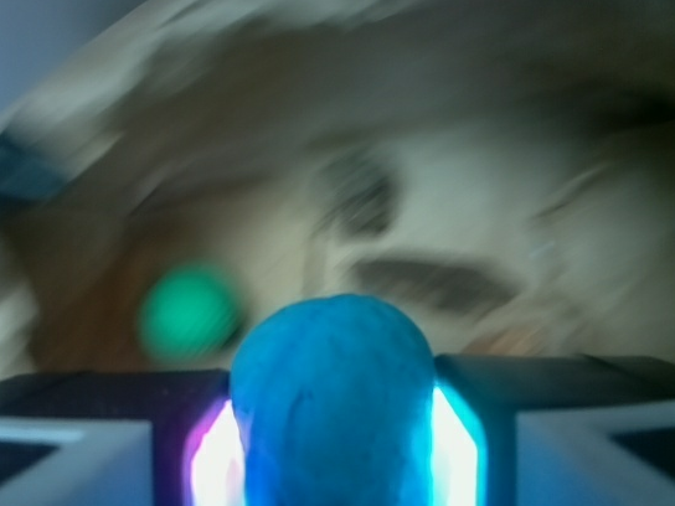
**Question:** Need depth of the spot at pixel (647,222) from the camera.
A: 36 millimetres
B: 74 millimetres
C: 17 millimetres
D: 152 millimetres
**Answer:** D

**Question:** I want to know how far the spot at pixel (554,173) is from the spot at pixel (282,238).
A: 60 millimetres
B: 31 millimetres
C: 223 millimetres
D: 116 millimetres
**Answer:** D

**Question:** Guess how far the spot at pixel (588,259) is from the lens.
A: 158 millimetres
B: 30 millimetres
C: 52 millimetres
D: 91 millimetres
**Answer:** A

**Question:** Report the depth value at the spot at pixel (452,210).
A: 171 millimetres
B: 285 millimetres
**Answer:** A

